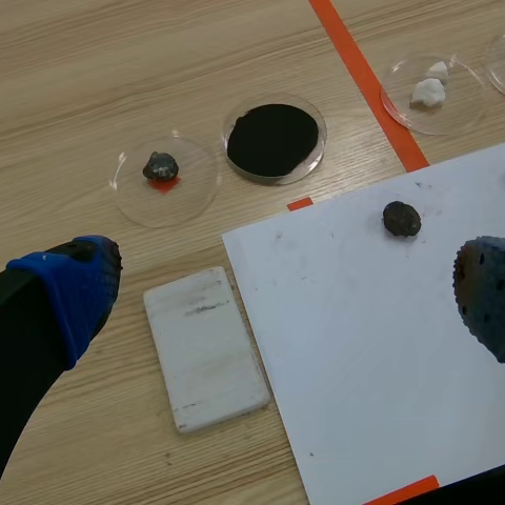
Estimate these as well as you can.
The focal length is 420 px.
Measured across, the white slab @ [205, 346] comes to 6.3 centimetres.
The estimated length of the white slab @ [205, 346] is 10.2 centimetres.
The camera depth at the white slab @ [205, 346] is 28.3 centimetres.
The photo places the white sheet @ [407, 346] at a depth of 28.2 centimetres.
